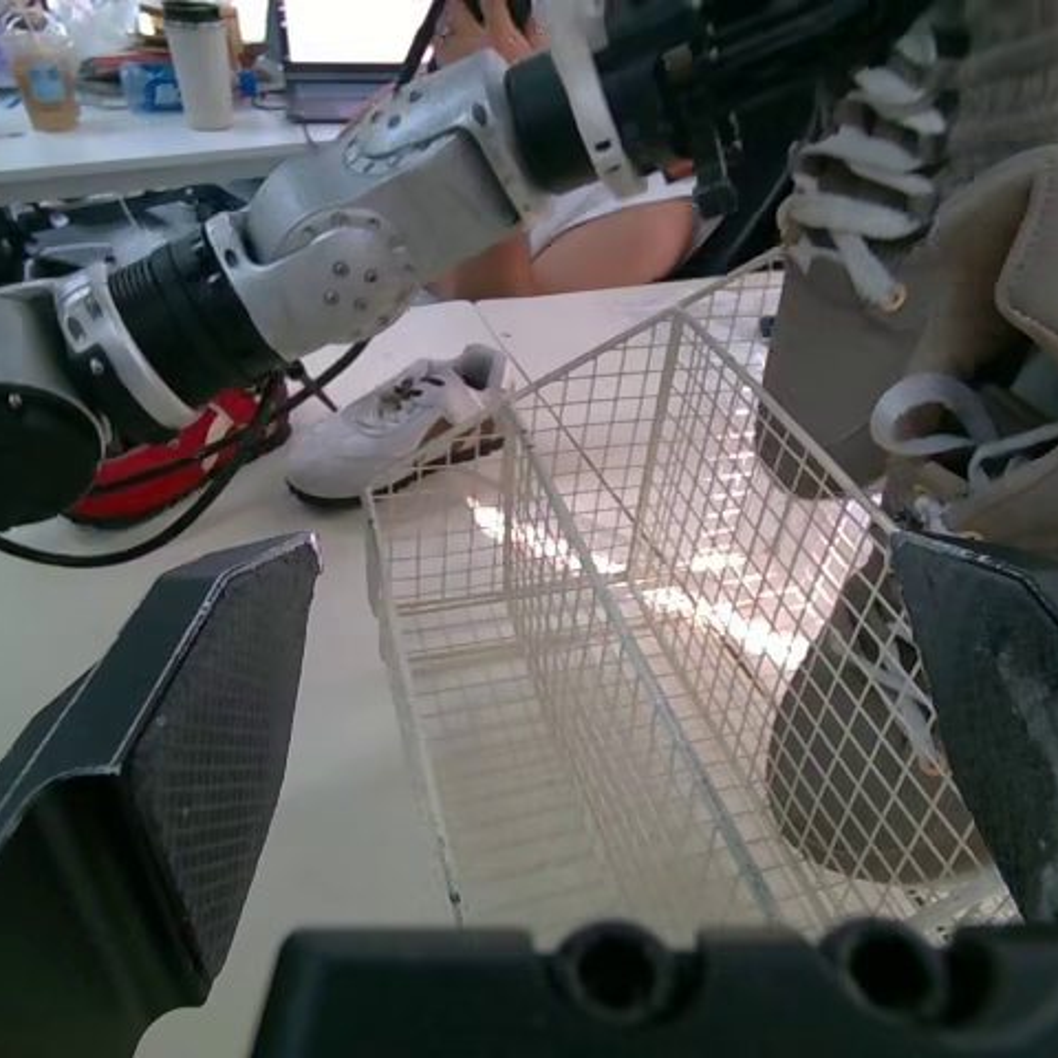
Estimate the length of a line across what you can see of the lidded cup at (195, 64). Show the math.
Actual size ~ 7.6 cm
Opposite edges: (174, 68), (233, 58)
Size in the image = sqrt((233 - 174)**2 + (68 - 58)**2) = 60 px
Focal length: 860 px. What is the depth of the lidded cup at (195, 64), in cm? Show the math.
Depth = focal length * actual size / size in the image = 860 * 7.6 / 60 = 108.9 cm
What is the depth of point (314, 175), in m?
0.285
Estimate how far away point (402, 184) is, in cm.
27.4
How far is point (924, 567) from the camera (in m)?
0.096
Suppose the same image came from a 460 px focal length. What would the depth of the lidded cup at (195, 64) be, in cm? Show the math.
Depth = focal length * actual size / size in the image = 460 * 7.6 / 60 = 58.3 cm
